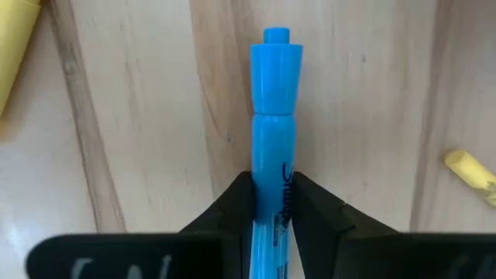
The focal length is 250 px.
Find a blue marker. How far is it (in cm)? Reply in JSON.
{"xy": [276, 55], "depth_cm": 8.0}
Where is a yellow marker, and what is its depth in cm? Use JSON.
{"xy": [25, 12], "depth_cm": 8.8}
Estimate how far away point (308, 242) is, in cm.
7.8
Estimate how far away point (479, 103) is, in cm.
10.5
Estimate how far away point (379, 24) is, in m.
0.10
